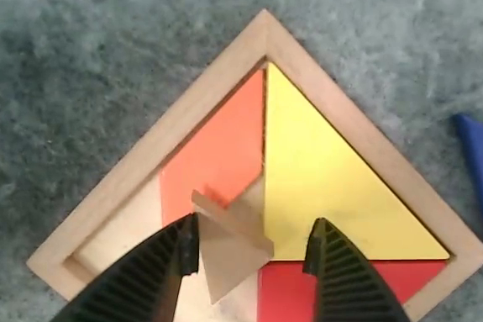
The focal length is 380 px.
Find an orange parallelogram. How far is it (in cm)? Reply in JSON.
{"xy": [213, 155], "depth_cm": 13.3}
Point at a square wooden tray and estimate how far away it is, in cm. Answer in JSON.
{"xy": [112, 197], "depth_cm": 13.6}
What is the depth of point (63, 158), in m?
0.139
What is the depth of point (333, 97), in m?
0.128
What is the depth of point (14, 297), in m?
0.150
